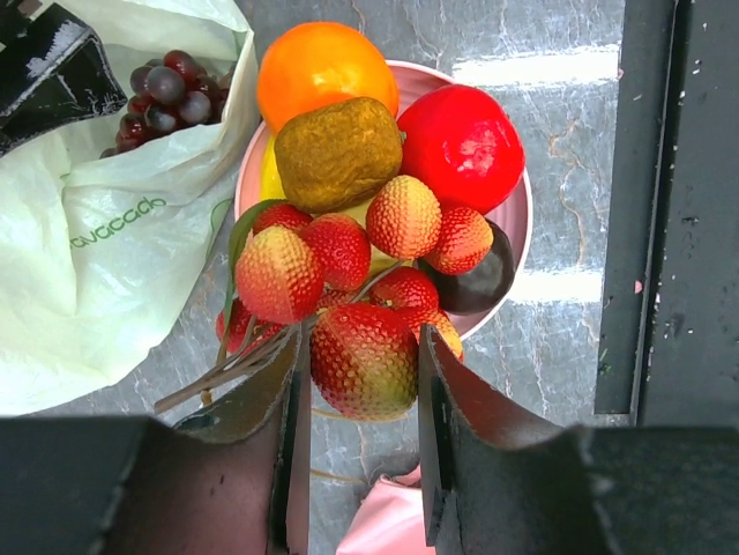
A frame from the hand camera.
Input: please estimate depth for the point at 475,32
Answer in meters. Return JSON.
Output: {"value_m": 0.291}
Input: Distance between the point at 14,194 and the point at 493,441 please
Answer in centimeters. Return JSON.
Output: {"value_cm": 26.0}
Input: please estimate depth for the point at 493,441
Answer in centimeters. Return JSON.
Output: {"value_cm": 6.0}
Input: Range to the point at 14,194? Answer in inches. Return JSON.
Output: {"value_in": 8.7}
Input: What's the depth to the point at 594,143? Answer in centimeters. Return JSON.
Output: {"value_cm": 29.7}
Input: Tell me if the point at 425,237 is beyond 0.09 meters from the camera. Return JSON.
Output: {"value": true}
